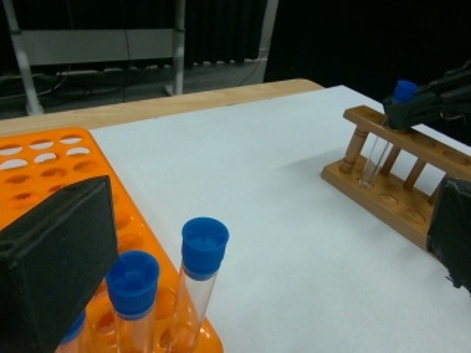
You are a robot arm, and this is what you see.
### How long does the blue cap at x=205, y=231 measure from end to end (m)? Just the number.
0.022

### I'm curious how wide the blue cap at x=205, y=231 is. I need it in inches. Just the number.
0.5

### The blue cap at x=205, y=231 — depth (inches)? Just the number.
4.5

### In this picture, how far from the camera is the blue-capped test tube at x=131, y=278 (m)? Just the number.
0.098

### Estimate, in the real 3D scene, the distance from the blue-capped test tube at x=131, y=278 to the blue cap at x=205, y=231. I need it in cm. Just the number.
2.8

